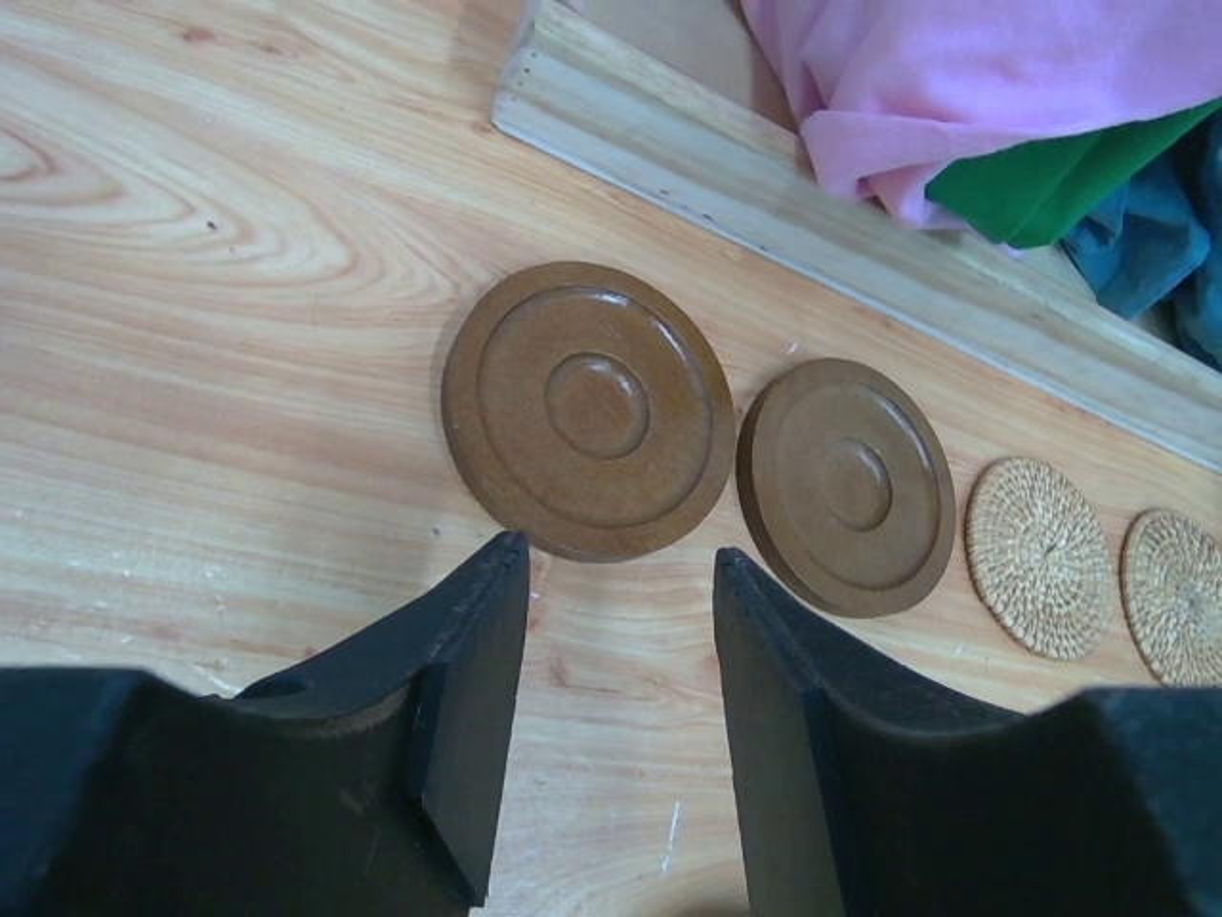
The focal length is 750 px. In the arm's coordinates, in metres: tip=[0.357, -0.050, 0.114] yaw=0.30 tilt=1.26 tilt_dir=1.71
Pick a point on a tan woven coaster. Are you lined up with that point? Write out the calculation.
Tan woven coaster: at (1037, 545)
Going straight down, the gripper lands at: (483, 621)
Offset right in the picture ≈ 0.264 m
Offset up in the picture ≈ 0.056 m
Picture right, in the arm's axes = (cos(yaw), sin(yaw)) = (cos(0.30), sin(0.30)) = (0.955, 0.296)
Picture up, in the arm's axes = (-sin(yaw), cos(yaw)) = (-0.296, 0.955)
Move = offset right × picture right + offset up × picture up = 0.264 × (0.955, 0.296) + 0.056 × (-0.296, 0.955) = (0.236, 0.132) m
Goal = tip + move = (0.357, -0.050) + (0.236, 0.132) = (0.593, 0.082) m
Distance to move = √(0.236² + 0.132²) = 0.270 m
Lined up (within 0.02 m)? 0.270 ≥ 0.02, so no
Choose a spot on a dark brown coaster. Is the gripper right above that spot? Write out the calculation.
Dark brown coaster: at (587, 409)
Going straight down, the gripper lands at: (483, 621)
Offset right in the picture ≈ 0.028 m
Offset up in the picture ≈ 0.075 m
Picture right, in the arm's axes = (cos(yaw), sin(yaw)) = (cos(0.30), sin(0.30)) = (0.955, 0.296)
Picture up, in the arm's axes = (-sin(yaw), cos(yaw)) = (-0.296, 0.955)
Move = offset right × picture right + offset up × picture up = 0.028 × (0.955, 0.296) + 0.075 × (-0.296, 0.955) = (0.005, 0.080) m
Goal = tip + move = (0.357, -0.050) + (0.005, 0.080) = (0.362, 0.030) m
Distance to move = √(0.005² + 0.080²) = 0.080 m
Lined up (within 0.02 m)? 0.080 ≥ 0.02, so no
